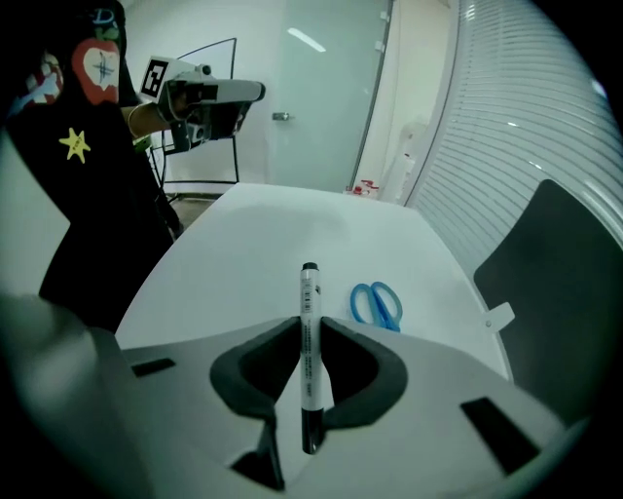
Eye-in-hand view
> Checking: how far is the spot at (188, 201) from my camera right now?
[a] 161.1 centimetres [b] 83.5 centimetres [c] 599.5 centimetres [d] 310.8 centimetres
[a]
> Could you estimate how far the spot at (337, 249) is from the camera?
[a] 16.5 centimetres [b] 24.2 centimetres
[b]
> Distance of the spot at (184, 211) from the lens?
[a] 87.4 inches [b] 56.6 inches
[b]
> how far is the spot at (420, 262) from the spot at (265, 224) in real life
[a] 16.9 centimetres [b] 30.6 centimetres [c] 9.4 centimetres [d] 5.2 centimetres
[b]
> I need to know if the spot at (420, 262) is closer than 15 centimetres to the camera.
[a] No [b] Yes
[a]
